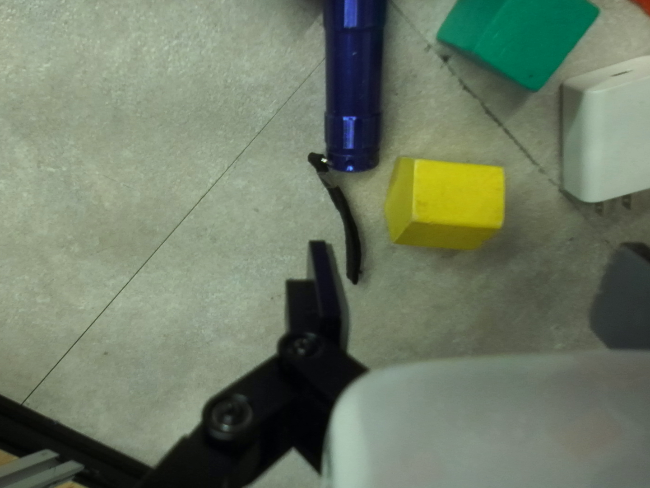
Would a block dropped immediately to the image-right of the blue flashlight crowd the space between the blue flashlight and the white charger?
yes
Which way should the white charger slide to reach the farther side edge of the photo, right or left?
left
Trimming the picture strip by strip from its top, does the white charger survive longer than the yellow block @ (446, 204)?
no
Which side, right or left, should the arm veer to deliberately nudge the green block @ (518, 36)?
right
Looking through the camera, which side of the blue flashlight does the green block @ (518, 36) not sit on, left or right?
left
